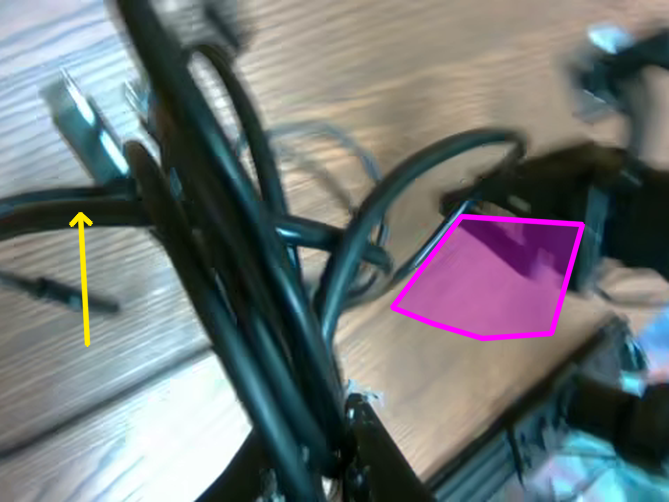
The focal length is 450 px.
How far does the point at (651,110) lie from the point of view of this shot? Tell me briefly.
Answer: Depth: 631 millimeters.
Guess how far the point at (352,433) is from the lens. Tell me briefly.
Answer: I'd estimate 73 millimeters.
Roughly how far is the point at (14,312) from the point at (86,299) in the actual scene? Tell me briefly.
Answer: That's roughly 39 millimeters.
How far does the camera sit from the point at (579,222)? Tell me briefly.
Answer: The depth is 241 millimeters.
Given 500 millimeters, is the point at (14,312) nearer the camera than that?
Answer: yes
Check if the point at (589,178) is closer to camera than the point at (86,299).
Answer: yes
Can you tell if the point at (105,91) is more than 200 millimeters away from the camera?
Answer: yes
